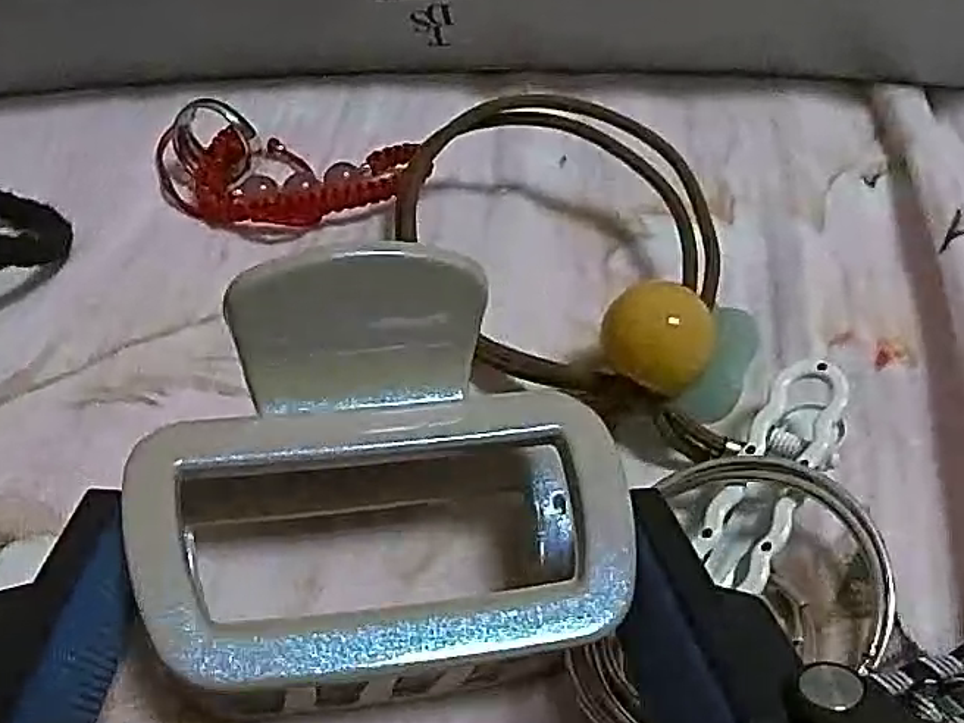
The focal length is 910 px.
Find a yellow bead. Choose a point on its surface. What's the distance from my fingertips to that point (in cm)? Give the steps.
Where the fingertips would meet: at (370, 525), depth ≈ 12.9 cm
Yellow bead: at (654, 328), depth ≈ 12.6 cm
Ahead = object depth − fingertip depth = 12.6 − 12.9 = -0.3 cm
Right of the fingertips ≈ 4.1 cm
Down from the fingertips ≈ -2.9 cm
Straight-line distance = √(ahead² + right² + down²) = √((-0.3)² + 4.1² + (-2.9)²) = 5.0 cm
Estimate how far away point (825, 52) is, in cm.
17.3
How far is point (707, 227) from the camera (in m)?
0.149
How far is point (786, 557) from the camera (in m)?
0.111
